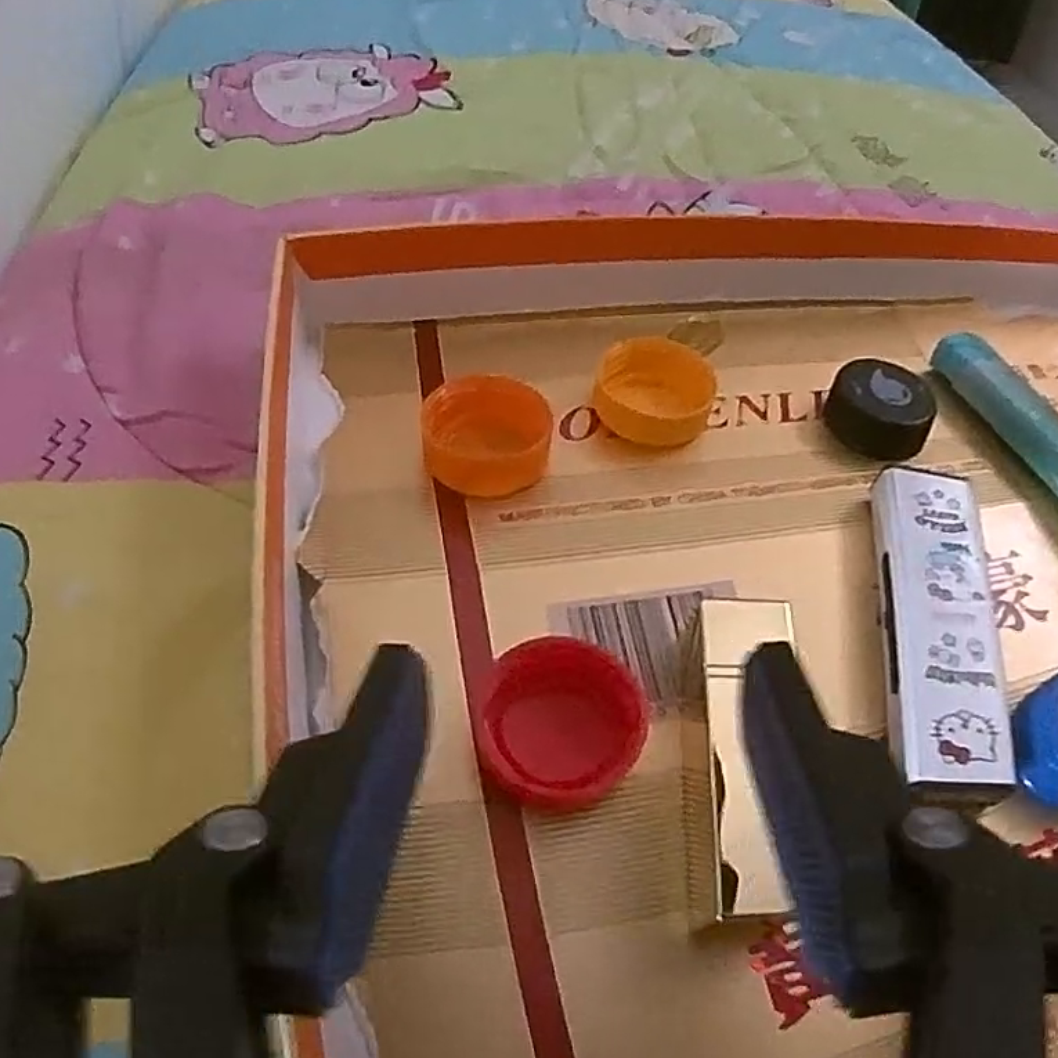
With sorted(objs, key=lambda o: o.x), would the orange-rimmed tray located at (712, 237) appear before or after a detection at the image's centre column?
after
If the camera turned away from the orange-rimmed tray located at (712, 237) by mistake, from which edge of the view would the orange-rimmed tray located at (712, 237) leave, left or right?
right
